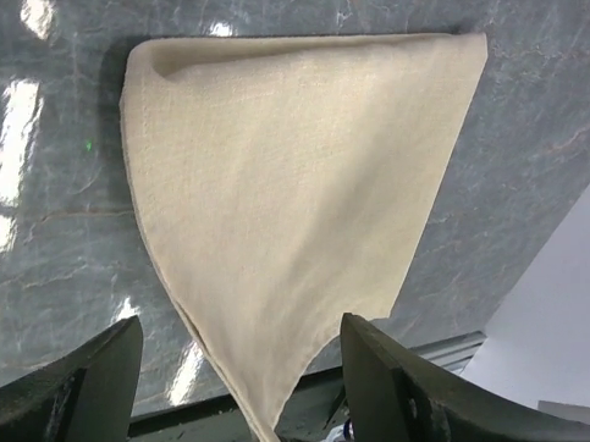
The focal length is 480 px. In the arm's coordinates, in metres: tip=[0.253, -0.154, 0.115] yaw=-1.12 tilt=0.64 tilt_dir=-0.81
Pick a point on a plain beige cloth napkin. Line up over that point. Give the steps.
Plain beige cloth napkin: pixel (288, 159)
Where the gripper would land: (102, 181)
Offset right in the image ~ 0.101 m
Offset up in the image ~ -0.016 m (as if seen from straight overhead; perspective puts the point's pixel above the landing spot)
Image right, in the arm's axes = (cos(yaw), sin(yaw)) = (cos(-1.12), sin(-1.12)) = (0.436, -0.900)
Image up, in the arm's axes = (-sin(yaw), cos(yaw)) = (0.900, 0.436)
Move = offset right * image right + offset up * image up = 0.101 * (0.436, -0.900) + (-0.016) * (0.900, 0.436) = (0.030, -0.098) m
Target = tip + move = (0.253, -0.154) + (0.030, -0.098) = (0.283, -0.252) m
Distance to move = sqrt(0.030**2 + (-0.098)**2) = 0.102 m
Lined up already (within 0.02 m)? 0.102 >= 0.02, so no
